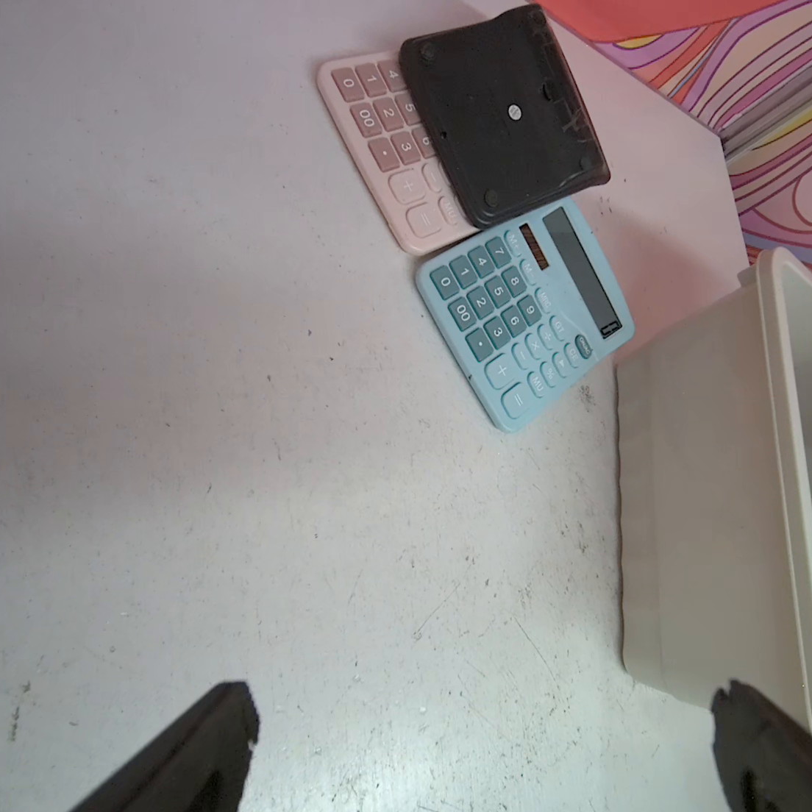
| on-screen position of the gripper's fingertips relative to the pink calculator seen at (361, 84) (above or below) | below |
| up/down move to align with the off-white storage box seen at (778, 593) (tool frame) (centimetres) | down: 10.8 |
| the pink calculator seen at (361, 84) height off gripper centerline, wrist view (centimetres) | up: 13.2 |
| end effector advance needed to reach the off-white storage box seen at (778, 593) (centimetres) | 14.3 |
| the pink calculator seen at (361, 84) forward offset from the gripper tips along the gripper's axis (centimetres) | 30.8 |
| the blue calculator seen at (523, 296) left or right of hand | right |
